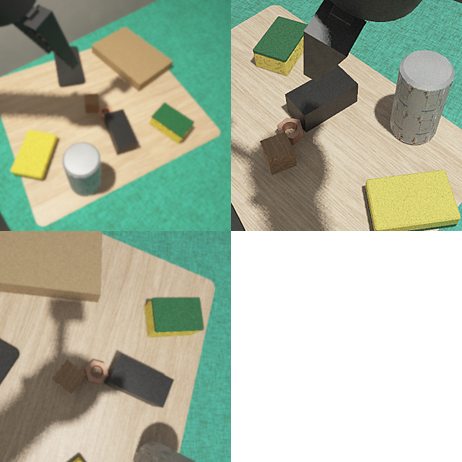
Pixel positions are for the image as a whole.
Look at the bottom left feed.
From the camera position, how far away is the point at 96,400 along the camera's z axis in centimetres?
32.6

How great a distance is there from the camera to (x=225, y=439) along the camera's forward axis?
0.366 meters

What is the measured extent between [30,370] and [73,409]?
8.8cm

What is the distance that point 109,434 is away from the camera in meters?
0.319

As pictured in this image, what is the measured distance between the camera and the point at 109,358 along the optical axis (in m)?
0.347

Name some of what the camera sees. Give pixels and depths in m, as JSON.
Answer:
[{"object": "block", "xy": [138, 381], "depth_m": 0.309}, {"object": "nut", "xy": [102, 369], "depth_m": 0.326}, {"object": "box", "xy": [28, 246], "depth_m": 0.323}, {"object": "cube", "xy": [68, 377], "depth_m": 0.291}]

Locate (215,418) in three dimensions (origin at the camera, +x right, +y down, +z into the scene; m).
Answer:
(0.179, 0.130, 0.370)

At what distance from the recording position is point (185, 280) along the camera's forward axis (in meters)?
0.414

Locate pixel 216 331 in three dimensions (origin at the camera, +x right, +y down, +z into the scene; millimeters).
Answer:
(187, -25, 408)

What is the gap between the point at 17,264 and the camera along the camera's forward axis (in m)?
0.314

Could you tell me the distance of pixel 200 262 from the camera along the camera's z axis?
43.1 centimetres

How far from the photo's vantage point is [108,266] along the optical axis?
1.252ft
